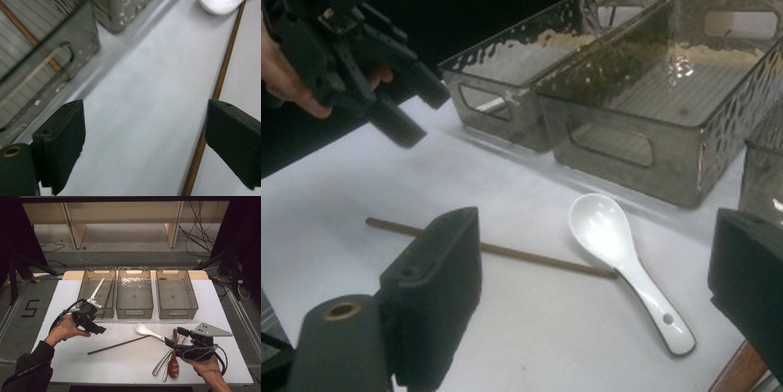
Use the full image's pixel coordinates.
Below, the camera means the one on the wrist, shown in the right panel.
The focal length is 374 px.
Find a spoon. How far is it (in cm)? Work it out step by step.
Pixel: (622, 257)
Edges: (580, 196), (684, 353)
Size in pixels = sqrt((684 - 580)^2 + (353 - 196)^2) = 188 px
Real size: about 13.4 cm
Distance from the camera = focal length * real size / size in pixels = 374 * 13.4 / 188 = 26.7 cm
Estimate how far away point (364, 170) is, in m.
0.438
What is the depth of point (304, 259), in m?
0.342
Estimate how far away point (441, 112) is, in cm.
50.8
